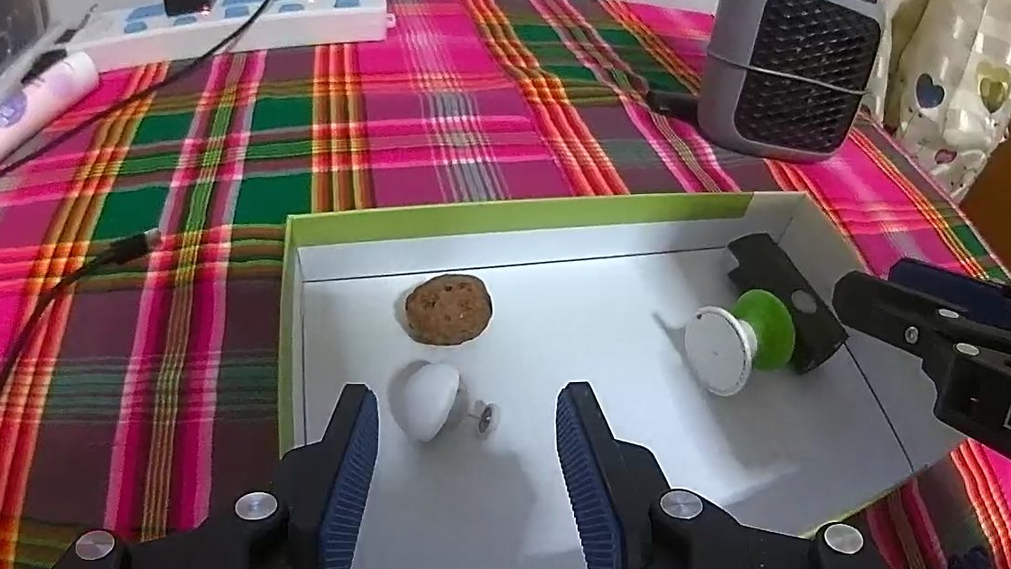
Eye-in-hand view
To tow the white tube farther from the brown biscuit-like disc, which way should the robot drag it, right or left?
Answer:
left
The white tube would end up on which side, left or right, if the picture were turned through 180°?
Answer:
right
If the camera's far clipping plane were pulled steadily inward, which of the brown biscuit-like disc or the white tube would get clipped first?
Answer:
the white tube
